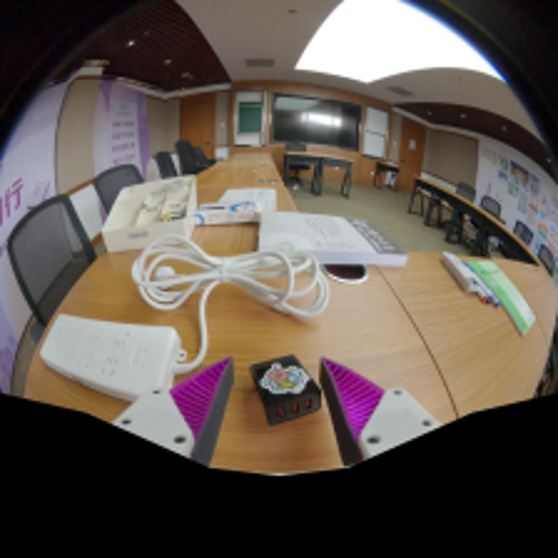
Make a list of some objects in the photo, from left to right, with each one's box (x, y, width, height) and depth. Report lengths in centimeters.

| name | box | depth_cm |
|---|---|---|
| black office chair | [92, 164, 52, 50] | 88.5 |
| white cardboard box | [102, 174, 95, 78] | 36.1 |
| black office chair | [154, 152, 25, 27] | 145.1 |
| black office chair | [174, 140, 30, 34] | 200.8 |
| black office chair | [194, 147, 23, 20] | 250.6 |
| white book | [219, 189, 58, 23] | 65.8 |
| black usb charger | [249, 356, 72, 70] | 15.0 |
| white book | [259, 212, 150, 55] | 38.9 |
| large black screen | [272, 95, 89, 54] | 421.4 |
| black office chair | [286, 142, 25, 47] | 422.2 |
| white power strip | [441, 252, 37, 39] | 37.8 |

